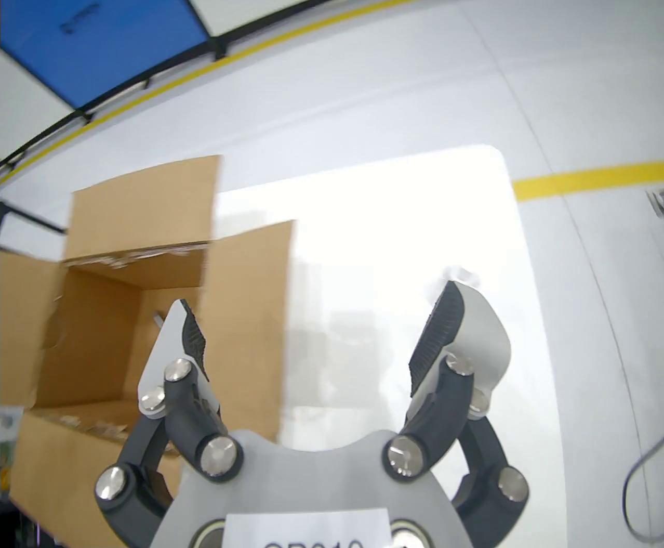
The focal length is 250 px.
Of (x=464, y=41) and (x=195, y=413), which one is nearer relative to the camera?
(x=195, y=413)

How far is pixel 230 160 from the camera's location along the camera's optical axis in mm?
1456

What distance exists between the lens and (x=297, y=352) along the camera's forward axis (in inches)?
15.31

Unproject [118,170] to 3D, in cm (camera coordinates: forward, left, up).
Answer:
(172.3, 157.8, 75.7)

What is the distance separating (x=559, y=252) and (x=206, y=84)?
7.911 ft

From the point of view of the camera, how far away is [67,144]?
2111 millimetres

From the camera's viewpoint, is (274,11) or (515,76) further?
(274,11)

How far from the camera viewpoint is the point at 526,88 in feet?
3.666

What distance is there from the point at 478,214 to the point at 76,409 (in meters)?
0.684

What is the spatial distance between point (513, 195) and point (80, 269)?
0.707m

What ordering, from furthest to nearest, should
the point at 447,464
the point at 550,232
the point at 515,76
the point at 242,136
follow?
the point at 242,136 > the point at 515,76 > the point at 550,232 > the point at 447,464

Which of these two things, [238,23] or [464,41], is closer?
[464,41]

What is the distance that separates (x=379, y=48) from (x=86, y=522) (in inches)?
83.02

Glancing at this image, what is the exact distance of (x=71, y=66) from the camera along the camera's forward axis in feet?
5.659

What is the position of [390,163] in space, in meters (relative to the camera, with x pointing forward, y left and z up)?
(0.447, -0.102, 0.195)

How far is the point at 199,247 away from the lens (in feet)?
0.989

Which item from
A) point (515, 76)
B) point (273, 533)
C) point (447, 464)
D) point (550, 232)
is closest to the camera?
point (273, 533)

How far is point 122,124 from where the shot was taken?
1949 millimetres

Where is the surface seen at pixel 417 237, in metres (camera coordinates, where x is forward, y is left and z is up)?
(0.395, -0.131, 0.054)

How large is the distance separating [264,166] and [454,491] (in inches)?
57.83

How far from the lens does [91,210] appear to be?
14.09 inches

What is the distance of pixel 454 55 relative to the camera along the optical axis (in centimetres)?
128.8

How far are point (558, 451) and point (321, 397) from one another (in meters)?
0.294
